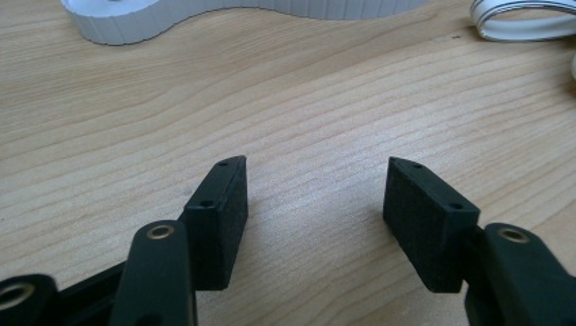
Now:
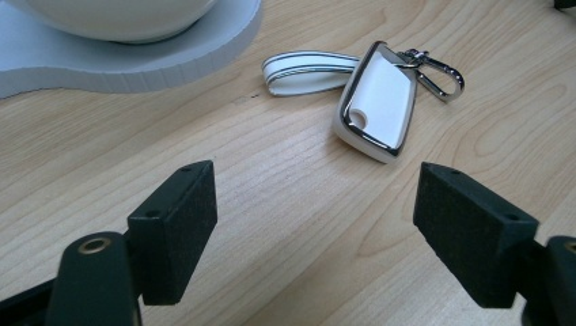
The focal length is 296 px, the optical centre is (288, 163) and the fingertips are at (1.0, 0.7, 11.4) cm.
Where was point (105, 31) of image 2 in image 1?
out of view
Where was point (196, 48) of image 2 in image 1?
out of view
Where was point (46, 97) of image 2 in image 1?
[245, 14]
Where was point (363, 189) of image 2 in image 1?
out of view
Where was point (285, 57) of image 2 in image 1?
out of view
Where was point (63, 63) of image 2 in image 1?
out of view
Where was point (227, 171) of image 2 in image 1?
[435, 103]
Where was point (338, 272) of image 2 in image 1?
out of view
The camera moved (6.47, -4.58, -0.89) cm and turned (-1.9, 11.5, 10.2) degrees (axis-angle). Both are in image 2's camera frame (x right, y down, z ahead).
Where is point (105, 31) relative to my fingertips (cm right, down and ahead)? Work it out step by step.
In image 1: out of view, so can't triangulate
Depth by eye ≈ 14.2 cm
Right of the camera = (x - centre x) × depth / focal length = (105 - 288) × 14.2 / 296 = -8.8 cm
Down from the camera = (y - centre y) × depth / focal length = (31 - 163) × 14.2 / 296 = -6.3 cm
Offset = (right, down, depth) - fingertips = (-8.8, -6.3, 14.2) - (1.0, 0.7, 11.4) = (-9.8, -7.0, 2.8) cm
Would closing now pinch that exact spot? no
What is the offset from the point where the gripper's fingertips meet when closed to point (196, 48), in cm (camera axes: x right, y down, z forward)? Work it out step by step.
In image 1: out of view, so can't triangulate
Depth by eye ≈ 17.6 cm
Right of the camera = (x - centre x) × depth / focal length = (196 - 288) × 17.6 / 296 = -5.5 cm
Down from the camera = (y - centre y) × depth / focal length = (48 - 163) × 17.6 / 296 = -6.8 cm
Offset = (right, down, depth) - fingertips = (-5.5, -6.8, 17.6) - (1.0, 0.7, 11.4) = (-6.5, -7.5, 6.2) cm
Would closing now pinch that exact spot? no
